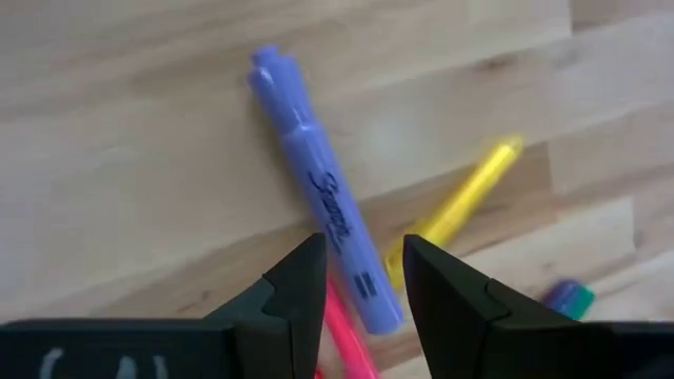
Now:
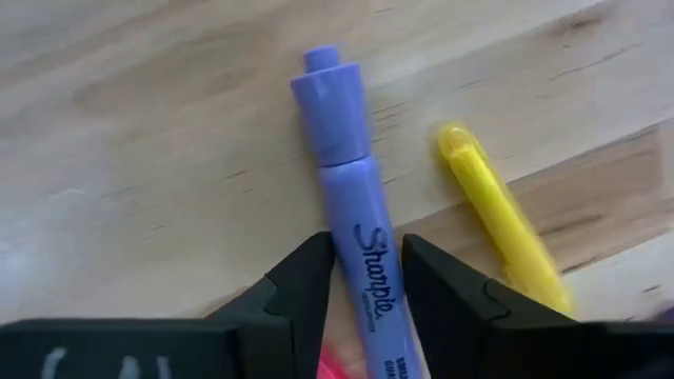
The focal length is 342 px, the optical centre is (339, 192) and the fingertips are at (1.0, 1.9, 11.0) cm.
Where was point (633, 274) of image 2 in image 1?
[534, 251]
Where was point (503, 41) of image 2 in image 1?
[441, 71]
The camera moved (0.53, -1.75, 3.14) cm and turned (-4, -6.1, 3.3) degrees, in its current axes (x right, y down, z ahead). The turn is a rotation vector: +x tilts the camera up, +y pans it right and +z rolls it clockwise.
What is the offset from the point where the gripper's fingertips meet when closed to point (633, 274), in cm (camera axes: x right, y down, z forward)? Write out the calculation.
Same point in image 1: (534, 251)
Lens distortion: small
Without the rotation = (534, 251) rotated by (4, 6.1, -3.3) degrees = (586, 217)
Parallax in y = 217 − 274 = -57 px
Pixels from centre = 217 − 192 = 25 px
Depth = (focal length × move down − pixels from centre × move ahead) / parallax = (342 × (-1.75) − 25 × 3.14) / (-57) = (-598.5 − 78.5) / (-57) = -677 / (-57) = 11.9 cm
Right of the camera ≈ 10.4 cm
Down from the camera ≈ 2.9 cm
Offset = (right, down, depth) − fingertips = (10.4, 2.9, 11.9) − (1.0, 1.9, 11.0) = (9.4, 1.0, 0.9) cm
Between the fingers? no
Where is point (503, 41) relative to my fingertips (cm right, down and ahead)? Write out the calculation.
Same point in image 1: (441, 71)
Lens distortion: small
Without the rotation = (441, 71) rotated by (4, 6.1, -3.3) degrees = (477, 31)
Parallax in x = 477 − 503 = -26 px
Pixels from centre = 477 − 339 = 138 px
Depth = (focal length × move right − pixels from centre × move ahead) / parallax = (342 × 0.53 − 138 × 3.14) / (-26) = (181.26 − 433.32) / (-26) = -252.06 / (-26) = 9.7 cm
Right of the camera = (x − centre x) × depth / focal length = (503 − 339) × 9.7 / 342 = 4.7 cm
Down from the camera = (y − centre y) × depth / focal length = (41 − 192) × 9.7 / 342 = -4.3 cm
Offset = (right, down, depth) − fingertips = (4.7, -4.3, 9.7) − (1.0, 1.9, 11.0) = (3.7, -6.2, -1.3) cm
Between the fingers? no
